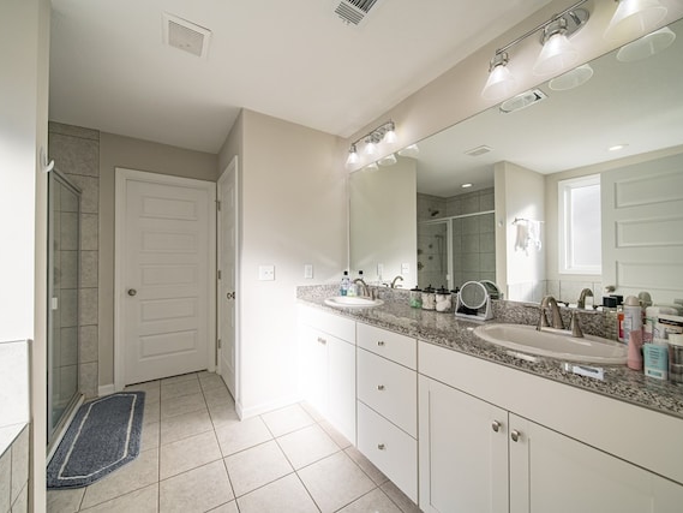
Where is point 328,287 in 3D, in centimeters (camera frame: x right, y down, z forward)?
(-14, 29, 246)

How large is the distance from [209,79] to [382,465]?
257cm

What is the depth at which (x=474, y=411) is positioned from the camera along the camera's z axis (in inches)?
41.1

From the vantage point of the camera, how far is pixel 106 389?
2.34 meters

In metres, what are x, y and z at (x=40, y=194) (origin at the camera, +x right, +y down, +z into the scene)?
(-1.26, -0.26, 1.06)

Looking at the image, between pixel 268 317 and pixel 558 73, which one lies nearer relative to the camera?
pixel 558 73

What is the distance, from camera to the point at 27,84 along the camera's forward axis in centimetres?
100

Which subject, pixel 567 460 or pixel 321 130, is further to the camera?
pixel 321 130

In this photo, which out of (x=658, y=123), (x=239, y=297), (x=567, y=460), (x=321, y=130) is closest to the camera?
(x=567, y=460)

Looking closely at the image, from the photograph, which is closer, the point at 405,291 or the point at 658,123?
the point at 658,123

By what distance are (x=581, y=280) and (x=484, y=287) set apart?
42 centimetres

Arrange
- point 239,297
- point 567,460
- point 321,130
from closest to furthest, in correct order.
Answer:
point 567,460, point 239,297, point 321,130

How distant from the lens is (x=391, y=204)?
2.26m

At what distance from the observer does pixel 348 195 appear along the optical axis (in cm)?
260

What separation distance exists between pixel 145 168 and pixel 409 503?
3353mm

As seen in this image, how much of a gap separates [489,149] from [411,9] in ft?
2.71

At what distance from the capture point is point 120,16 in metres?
1.27

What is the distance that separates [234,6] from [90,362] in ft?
9.70

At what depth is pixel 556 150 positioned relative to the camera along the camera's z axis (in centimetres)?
136

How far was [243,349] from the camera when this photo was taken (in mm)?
2039

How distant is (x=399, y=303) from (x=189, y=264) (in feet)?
7.33

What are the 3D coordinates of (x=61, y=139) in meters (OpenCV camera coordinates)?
(-2.46, -1.02, 2.23)

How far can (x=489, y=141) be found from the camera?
1577mm
